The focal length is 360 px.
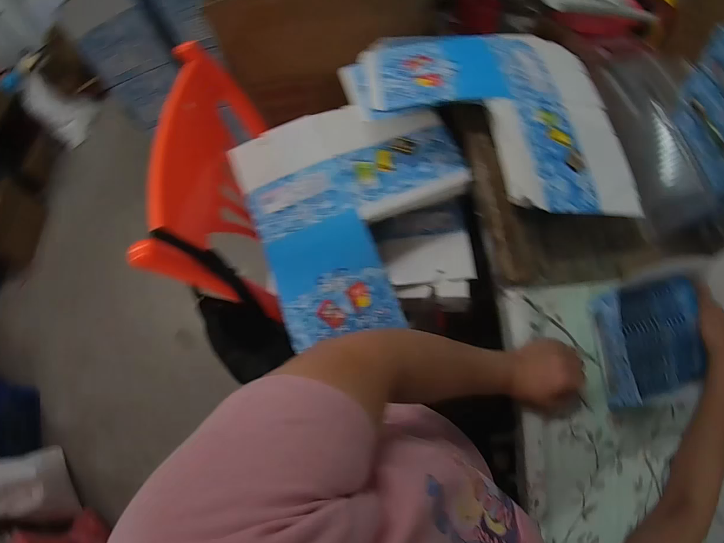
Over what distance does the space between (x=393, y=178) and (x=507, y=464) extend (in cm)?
51.3

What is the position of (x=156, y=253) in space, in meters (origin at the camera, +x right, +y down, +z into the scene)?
(-0.223, -0.022, 0.350)

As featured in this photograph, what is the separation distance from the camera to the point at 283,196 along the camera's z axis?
544 millimetres

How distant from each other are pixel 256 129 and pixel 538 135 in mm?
527

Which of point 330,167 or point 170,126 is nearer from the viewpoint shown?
point 170,126

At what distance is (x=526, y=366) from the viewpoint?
14.96 inches

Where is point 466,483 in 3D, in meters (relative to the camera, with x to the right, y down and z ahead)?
(0.085, 0.169, 0.247)

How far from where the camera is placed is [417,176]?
575 millimetres

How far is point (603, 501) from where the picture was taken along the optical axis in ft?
1.13

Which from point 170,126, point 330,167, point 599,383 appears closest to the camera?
point 599,383

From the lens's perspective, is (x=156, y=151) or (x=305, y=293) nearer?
(x=156, y=151)

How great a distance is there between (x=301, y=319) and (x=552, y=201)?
40.9cm

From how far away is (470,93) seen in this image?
1.643 feet

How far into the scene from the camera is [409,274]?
0.62 m

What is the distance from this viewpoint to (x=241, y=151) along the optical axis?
1.830 feet

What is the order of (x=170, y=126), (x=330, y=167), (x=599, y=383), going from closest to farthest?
1. (x=599, y=383)
2. (x=170, y=126)
3. (x=330, y=167)

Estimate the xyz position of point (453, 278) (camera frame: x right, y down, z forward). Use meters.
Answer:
(0.156, 0.011, 0.606)

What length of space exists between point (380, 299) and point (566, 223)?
1.047ft

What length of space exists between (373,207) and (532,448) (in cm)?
42.0

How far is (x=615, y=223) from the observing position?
489 mm

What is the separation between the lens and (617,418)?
0.39 m

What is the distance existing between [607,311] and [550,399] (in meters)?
0.14

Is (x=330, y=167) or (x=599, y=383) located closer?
(x=599, y=383)
